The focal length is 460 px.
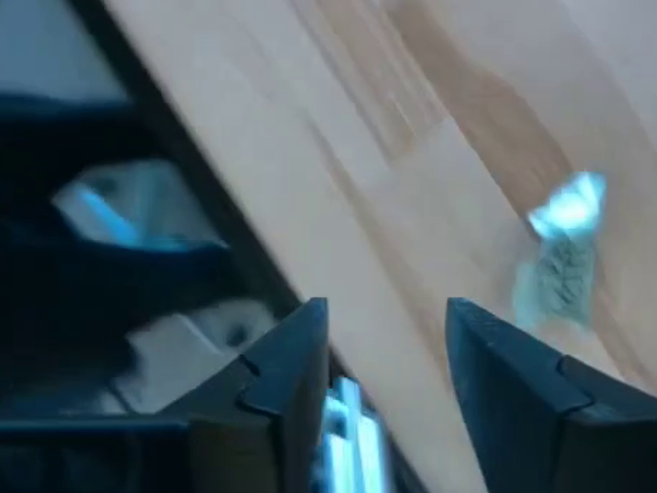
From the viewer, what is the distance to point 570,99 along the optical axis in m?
0.134

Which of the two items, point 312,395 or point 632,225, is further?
point 632,225

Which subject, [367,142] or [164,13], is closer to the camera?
[367,142]

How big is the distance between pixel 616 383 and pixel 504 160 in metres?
0.097

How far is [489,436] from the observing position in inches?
3.28

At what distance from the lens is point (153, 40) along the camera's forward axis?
20.3cm

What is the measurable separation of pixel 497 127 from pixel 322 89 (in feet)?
0.215

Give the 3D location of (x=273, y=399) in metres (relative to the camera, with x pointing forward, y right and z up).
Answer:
(0.063, -0.007, -0.020)

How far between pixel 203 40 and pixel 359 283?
0.117 meters

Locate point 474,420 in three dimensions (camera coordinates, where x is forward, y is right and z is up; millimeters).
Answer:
(90, 29, -34)

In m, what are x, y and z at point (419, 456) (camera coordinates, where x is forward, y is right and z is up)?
(0.199, 0.039, -0.091)

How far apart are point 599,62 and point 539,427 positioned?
11.1 cm

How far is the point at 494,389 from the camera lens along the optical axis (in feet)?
0.264

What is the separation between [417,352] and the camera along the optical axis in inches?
7.27

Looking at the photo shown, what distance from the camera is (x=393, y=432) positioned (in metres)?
0.202

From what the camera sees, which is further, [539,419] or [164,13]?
[164,13]

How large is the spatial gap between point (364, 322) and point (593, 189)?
0.099 metres

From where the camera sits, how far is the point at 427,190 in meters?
0.164

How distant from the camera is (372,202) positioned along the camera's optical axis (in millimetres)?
176

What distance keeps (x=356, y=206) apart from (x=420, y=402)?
8.5 centimetres

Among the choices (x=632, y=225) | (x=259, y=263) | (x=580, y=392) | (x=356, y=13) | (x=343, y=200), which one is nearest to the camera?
(x=580, y=392)

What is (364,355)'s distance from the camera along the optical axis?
7.78 inches

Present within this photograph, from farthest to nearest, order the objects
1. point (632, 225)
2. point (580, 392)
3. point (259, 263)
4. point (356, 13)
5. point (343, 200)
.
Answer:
point (259, 263)
point (343, 200)
point (356, 13)
point (632, 225)
point (580, 392)
